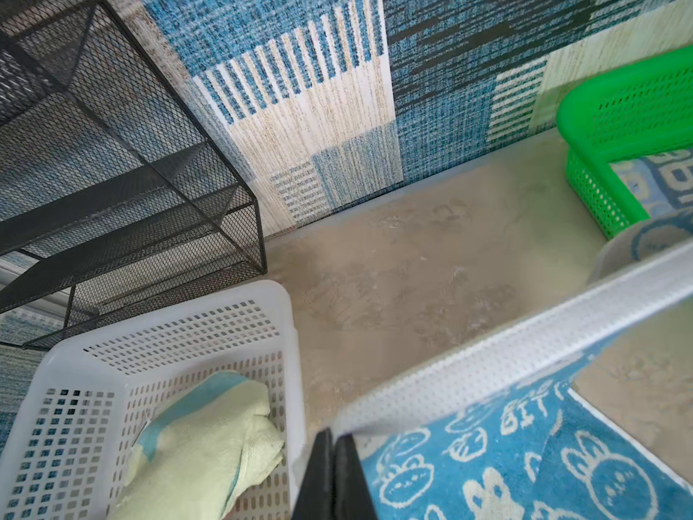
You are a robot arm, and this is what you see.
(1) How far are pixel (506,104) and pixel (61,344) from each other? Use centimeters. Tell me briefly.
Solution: Looks like 68.4 centimeters.
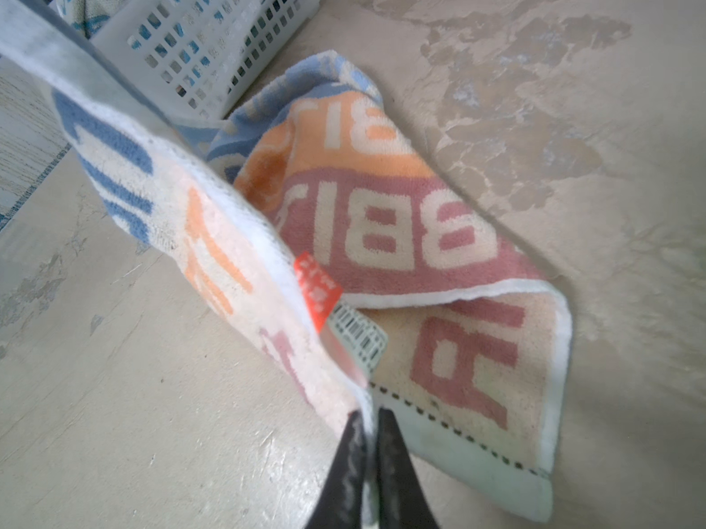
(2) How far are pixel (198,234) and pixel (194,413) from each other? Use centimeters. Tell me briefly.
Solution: Looks like 12.5 centimeters.
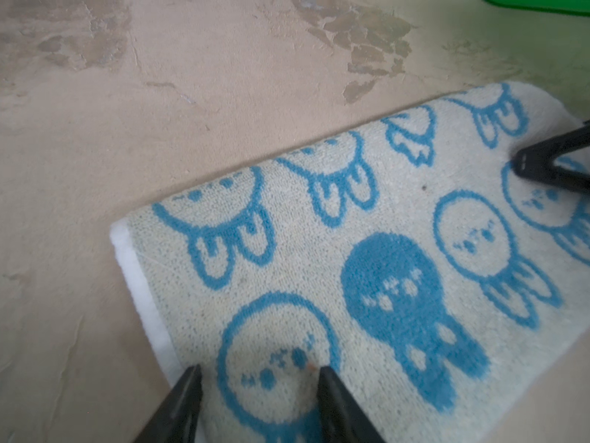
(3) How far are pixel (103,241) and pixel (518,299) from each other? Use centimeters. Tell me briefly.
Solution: Looks like 20.2 centimeters.
